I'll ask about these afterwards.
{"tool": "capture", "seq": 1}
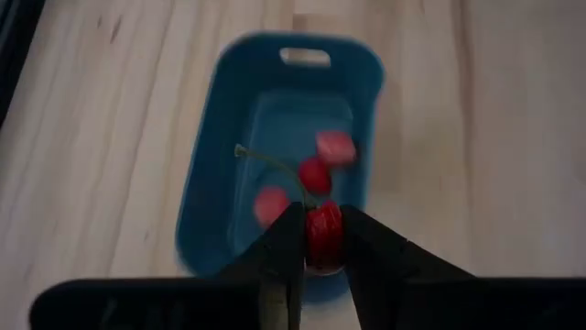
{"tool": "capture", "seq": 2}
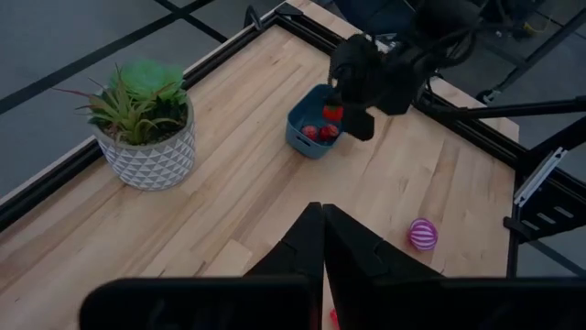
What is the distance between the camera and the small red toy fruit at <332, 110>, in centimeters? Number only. 57.1
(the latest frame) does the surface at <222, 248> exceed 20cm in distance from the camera Yes
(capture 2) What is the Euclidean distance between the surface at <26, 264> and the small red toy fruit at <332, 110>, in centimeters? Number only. 51.6
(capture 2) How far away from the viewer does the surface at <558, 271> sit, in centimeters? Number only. 163.9
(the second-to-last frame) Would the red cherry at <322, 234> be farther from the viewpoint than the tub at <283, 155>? No
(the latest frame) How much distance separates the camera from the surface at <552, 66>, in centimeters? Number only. 285.4
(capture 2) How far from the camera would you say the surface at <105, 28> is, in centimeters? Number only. 176.6
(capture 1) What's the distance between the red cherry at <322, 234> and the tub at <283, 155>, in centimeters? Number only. 13.5
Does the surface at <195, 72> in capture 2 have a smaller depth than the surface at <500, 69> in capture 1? No
